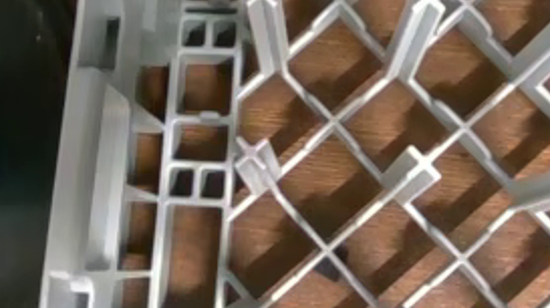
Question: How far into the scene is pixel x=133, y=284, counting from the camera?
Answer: About 0.283 metres from the camera.

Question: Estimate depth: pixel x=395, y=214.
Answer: Maybe 0.291 metres.

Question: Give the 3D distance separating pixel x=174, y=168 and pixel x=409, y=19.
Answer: That's roughly 0.121 metres.

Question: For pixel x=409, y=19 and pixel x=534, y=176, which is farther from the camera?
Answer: It's pixel x=534, y=176.

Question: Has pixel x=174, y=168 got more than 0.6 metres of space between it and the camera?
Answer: No

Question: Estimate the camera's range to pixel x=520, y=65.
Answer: It's roughly 0.282 metres from the lens.

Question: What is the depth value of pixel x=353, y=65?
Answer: Looks like 0.303 metres.

